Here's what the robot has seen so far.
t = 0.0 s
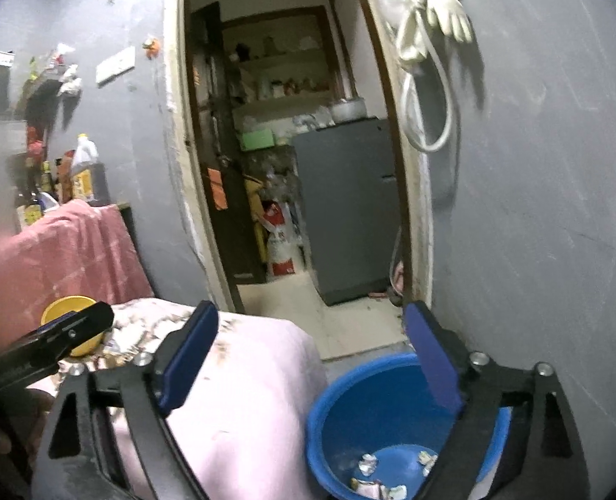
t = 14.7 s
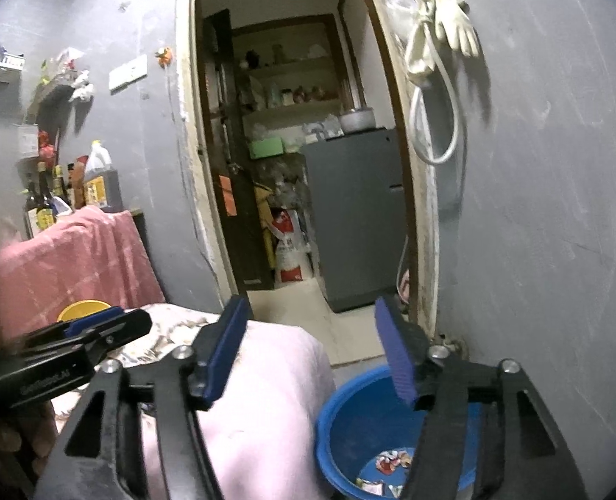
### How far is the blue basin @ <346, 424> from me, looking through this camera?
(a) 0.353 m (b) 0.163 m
a

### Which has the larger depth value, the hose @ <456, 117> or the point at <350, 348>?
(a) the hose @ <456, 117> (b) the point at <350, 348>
b

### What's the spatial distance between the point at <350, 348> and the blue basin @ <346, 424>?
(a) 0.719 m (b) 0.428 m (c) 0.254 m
a

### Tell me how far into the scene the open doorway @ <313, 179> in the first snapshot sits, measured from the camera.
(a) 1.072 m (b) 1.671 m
a

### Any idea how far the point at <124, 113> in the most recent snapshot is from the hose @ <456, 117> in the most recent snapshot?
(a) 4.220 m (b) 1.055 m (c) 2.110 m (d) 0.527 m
b

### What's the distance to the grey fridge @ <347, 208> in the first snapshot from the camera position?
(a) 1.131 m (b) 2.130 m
a

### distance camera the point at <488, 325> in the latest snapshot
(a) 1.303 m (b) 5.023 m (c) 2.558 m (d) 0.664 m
d

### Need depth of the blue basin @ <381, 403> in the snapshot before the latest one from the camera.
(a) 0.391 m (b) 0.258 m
a

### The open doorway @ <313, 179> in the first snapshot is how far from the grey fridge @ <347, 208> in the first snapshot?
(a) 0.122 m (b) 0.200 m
b

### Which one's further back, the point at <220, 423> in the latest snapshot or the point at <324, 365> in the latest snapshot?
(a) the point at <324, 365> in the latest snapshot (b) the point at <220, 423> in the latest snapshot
a

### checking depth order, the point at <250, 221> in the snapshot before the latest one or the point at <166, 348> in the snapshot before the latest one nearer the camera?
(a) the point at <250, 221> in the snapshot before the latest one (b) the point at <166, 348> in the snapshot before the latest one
b

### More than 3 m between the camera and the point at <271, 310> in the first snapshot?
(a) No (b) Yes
a

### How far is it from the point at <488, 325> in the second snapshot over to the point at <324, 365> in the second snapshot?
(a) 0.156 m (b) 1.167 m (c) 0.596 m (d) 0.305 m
c

